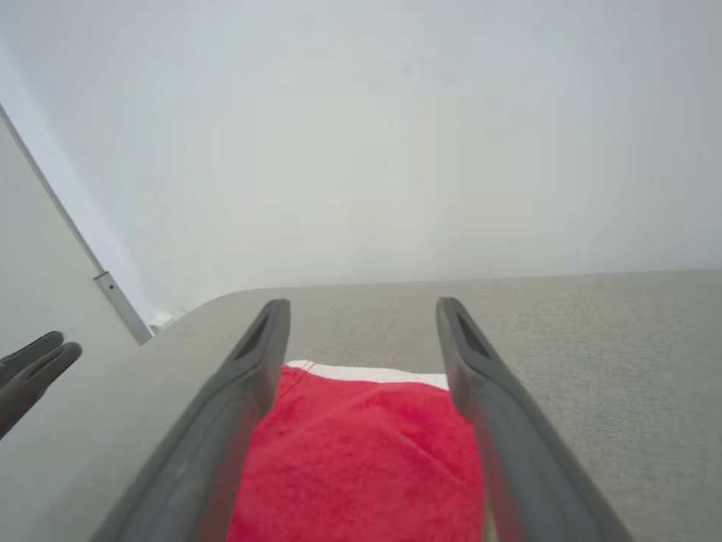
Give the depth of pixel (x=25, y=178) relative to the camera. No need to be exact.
921 mm
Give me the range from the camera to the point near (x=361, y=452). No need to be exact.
180 mm
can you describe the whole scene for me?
two grey gripper fingers reach in from the bottom, with a bright red, fabric-like item with a white edge between them. behind it is a plain grey surface and a pale, blank wall. part of another dark gripper-like thing pokes in from the left edge.
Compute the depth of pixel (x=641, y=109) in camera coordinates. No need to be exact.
377 mm
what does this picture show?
a gripper's view of something red and white on a grey surface in front of a pale wall.
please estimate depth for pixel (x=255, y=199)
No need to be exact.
721 mm
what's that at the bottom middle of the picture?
a red, fabric-like item with a white edge
